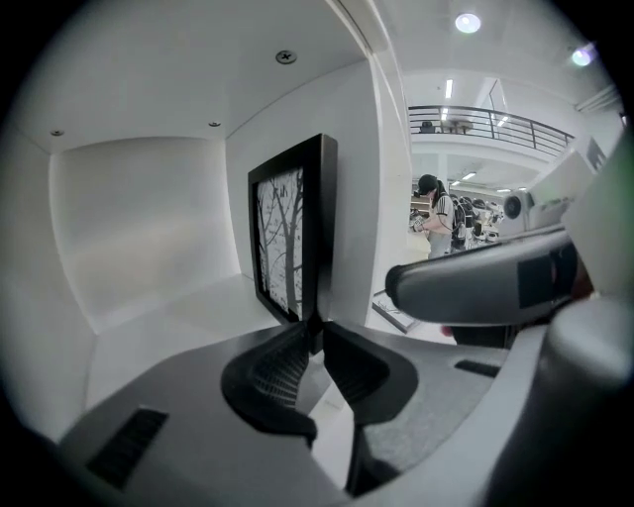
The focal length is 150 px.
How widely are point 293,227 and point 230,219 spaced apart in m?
0.185

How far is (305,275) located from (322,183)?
6.6cm

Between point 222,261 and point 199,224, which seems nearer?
point 199,224

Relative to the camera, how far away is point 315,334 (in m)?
0.110

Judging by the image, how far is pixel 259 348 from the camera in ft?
0.214

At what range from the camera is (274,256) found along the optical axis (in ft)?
0.440

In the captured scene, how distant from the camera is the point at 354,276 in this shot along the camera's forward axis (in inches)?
4.74

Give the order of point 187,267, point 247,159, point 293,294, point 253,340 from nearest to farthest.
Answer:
point 253,340 → point 293,294 → point 247,159 → point 187,267

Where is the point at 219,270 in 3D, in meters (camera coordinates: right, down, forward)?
(-0.169, 0.033, 0.233)

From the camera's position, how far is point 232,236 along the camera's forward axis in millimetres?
243

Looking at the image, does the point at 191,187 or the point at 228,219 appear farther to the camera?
the point at 228,219

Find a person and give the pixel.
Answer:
(433,213)

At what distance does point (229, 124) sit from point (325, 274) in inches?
8.61

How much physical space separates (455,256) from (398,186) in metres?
0.756

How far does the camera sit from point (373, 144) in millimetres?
82

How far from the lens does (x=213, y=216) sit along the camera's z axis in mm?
212

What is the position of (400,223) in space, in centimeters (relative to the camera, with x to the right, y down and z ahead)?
(43.0, -14.6, 70.2)

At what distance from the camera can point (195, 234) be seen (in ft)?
0.637
